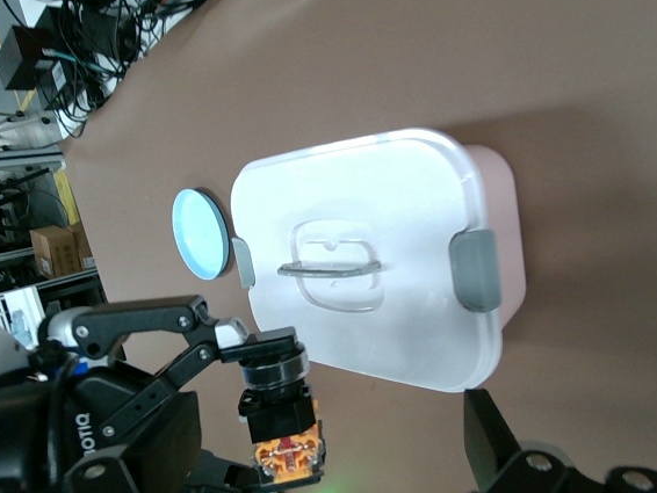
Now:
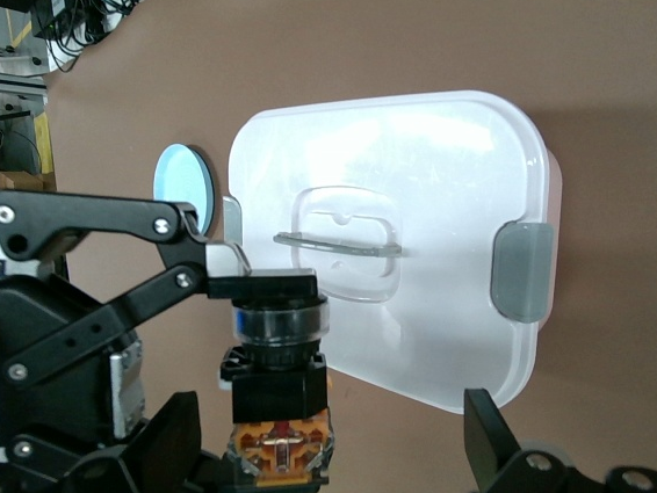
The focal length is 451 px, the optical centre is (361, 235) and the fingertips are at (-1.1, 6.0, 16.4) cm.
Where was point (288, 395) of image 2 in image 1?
[286, 419]
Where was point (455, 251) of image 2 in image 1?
[422, 261]
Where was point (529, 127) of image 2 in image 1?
[460, 153]
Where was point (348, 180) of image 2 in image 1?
[329, 213]
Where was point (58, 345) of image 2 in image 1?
[130, 410]
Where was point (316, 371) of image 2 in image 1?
[304, 400]
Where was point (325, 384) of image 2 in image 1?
[311, 407]
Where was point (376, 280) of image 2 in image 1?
[366, 292]
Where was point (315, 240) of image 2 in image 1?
[312, 269]
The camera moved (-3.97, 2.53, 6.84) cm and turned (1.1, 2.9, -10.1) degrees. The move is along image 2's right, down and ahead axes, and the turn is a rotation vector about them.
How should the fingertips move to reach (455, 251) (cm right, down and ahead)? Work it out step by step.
In image 1: (422, 261)
Lens distortion: small
Corrected for the turn = (422, 261) rotated by (-1.1, -2.9, 10.1) degrees = (393, 278)
Disparity in x = 393 − 455 = -62 px
Pixels from centre = 393 − 361 = 32 px
Depth = (focal length × move right − pixels from centre × move ahead) ÷ disparity = (451 × (-3.97) − 32 × 6.84) ÷ (-62) = (-1790.47 − 218.88) ÷ (-62) = -2009.35 ÷ (-62) = 32.4 cm
Right of the camera = (x − centre x) × depth ÷ focal length = (455 − 361) × 32.4 ÷ 451 = 6.8 cm
Down from the camera = (y − centre y) × depth ÷ focal length = (251 − 235) × 32.4 ÷ 451 = 1.1 cm
From the fingertips = (right, down, depth) − fingertips = (6.8, 1.1, 32.4) − (-1.1, 6.0, 16.4) = (7.9, -4.9, 16.0) cm
Between the fingers? no
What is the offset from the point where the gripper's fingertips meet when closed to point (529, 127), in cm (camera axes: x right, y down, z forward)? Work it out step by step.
In image 1: (460, 153)
Lens distortion: small
Corrected for the turn = (460, 153) rotated by (-1.1, -2.9, 10.1) degrees = (448, 179)
Disparity in x = 448 − 529 = -81 px
Pixels from centre = 448 − 361 = 87 px
Depth = (focal length × move right − pixels from centre × move ahead) ÷ disparity = (451 × (-3.97) − 87 × 6.84) ÷ (-81) = (-1790.47 − 595.08) ÷ (-81) = -2385.55 ÷ (-81) = 29.5 cm
Right of the camera ≈ 11.1 cm
Down from the camera ≈ -7.1 cm
From the fingertips = (right, down, depth) − fingertips = (11.1, -7.1, 29.5) − (-1.1, 6.0, 16.4) = (12.2, -13.1, 13.1) cm
Between the fingers? no
